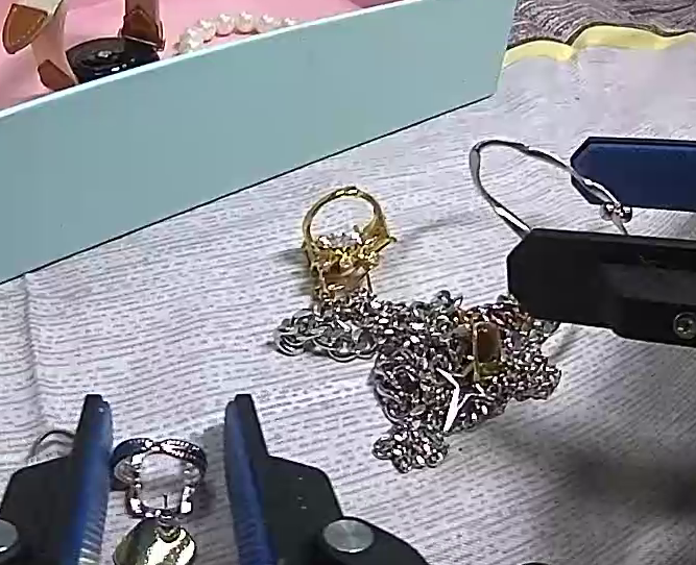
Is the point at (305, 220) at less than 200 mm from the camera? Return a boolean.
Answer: true
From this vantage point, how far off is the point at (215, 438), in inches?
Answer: 5.1
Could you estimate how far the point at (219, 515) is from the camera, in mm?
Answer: 118
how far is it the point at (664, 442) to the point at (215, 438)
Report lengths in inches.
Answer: 4.3
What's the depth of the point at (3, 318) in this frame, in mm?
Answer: 139
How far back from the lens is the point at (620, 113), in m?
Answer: 0.245
